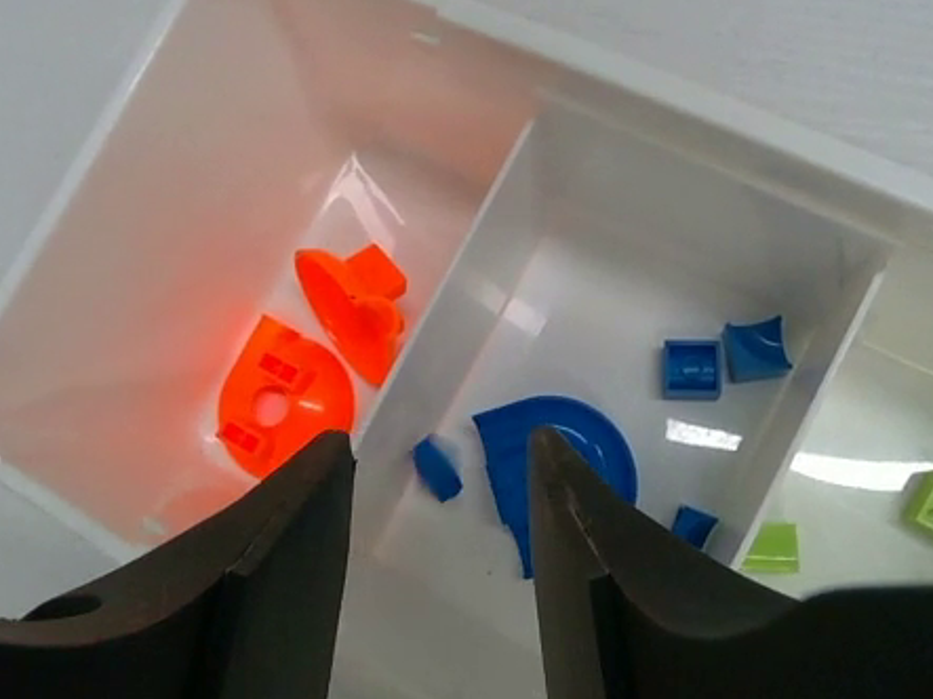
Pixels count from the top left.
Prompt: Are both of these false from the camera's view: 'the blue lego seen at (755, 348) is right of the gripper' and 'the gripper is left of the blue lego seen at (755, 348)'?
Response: No.

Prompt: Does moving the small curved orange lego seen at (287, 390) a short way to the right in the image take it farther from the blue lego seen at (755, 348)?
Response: No.

